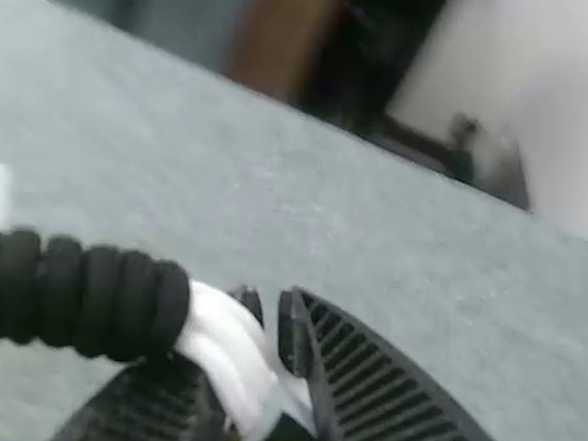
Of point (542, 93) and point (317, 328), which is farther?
point (542, 93)

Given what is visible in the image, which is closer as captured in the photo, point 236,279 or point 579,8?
point 236,279

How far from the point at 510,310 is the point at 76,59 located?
382 mm

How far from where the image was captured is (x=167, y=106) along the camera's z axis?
457 mm

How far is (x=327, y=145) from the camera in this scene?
0.494m

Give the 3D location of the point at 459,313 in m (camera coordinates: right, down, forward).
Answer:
(0.119, 0.066, 0.418)

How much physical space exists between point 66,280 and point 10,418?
0.218m

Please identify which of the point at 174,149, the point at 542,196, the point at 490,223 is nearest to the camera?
the point at 174,149

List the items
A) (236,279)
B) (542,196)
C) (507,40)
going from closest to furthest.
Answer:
(236,279)
(542,196)
(507,40)

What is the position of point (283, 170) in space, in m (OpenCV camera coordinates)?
(-0.008, -0.039, 0.454)

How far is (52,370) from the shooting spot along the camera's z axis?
0.977ft

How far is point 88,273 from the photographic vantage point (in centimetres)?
10.3

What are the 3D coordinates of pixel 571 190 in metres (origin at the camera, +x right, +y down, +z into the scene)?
(0.573, -0.061, 1.191)

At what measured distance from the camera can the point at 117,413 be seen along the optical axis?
93 millimetres

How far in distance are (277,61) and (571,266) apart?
2.926 ft

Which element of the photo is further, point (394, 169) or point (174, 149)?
point (394, 169)

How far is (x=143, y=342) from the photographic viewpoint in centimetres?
10.1

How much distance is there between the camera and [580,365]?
1.396 ft

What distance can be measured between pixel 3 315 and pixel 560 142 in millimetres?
1364

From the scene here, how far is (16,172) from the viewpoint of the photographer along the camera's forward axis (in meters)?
0.367

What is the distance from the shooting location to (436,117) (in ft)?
5.944

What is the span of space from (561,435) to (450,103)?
4.895 feet

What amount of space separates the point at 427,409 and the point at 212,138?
1.245 feet
